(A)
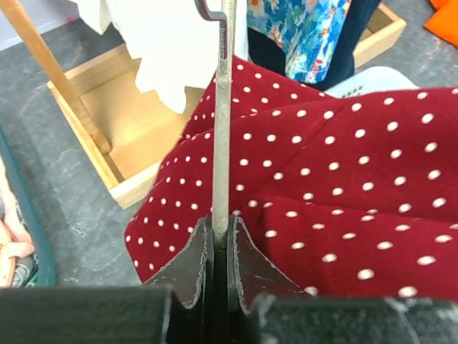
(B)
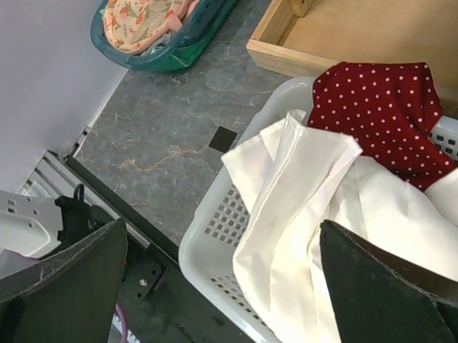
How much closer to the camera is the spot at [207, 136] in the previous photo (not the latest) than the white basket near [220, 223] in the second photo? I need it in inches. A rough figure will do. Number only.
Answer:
10
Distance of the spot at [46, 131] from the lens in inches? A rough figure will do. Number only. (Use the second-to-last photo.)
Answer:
23
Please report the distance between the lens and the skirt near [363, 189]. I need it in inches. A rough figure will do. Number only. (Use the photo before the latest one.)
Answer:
6
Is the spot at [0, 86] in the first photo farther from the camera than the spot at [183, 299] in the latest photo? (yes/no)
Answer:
yes
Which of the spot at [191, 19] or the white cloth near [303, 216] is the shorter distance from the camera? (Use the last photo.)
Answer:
white cloth near [303, 216]
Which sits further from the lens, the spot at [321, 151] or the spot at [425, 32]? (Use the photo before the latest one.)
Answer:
spot at [425, 32]
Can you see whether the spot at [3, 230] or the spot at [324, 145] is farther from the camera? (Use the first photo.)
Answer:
spot at [3, 230]
